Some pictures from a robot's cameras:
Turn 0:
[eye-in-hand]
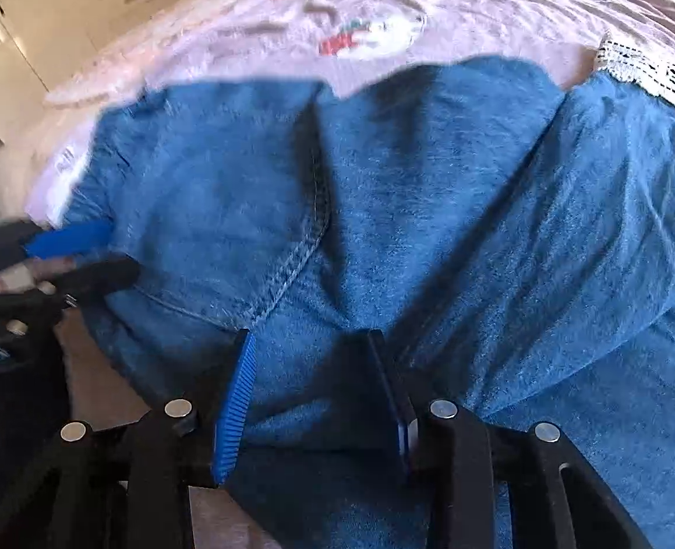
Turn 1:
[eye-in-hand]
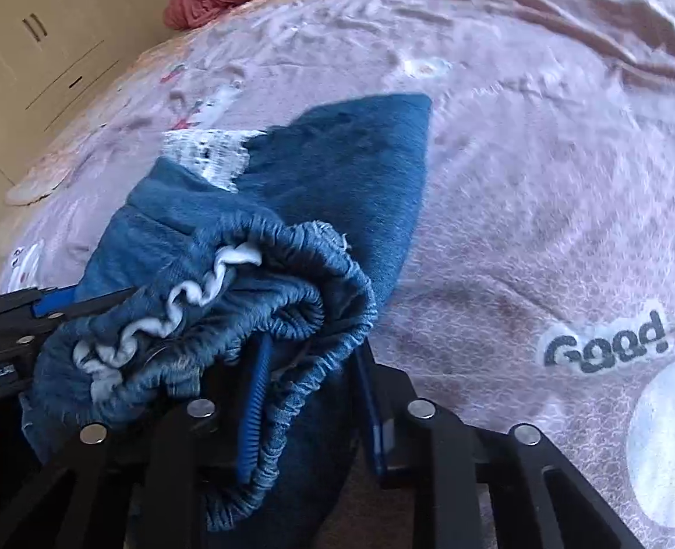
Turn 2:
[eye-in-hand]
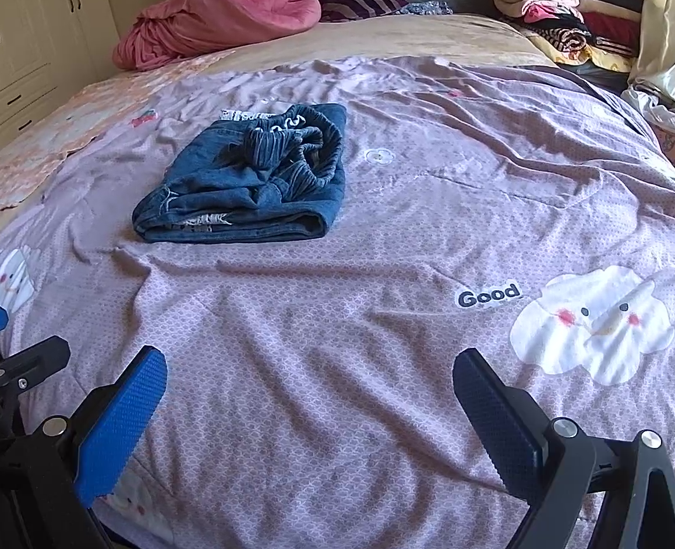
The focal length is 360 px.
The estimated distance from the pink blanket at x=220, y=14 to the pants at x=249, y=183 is 1.225m.
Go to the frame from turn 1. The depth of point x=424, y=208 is 0.136m.
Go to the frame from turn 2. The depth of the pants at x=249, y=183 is 0.277m.
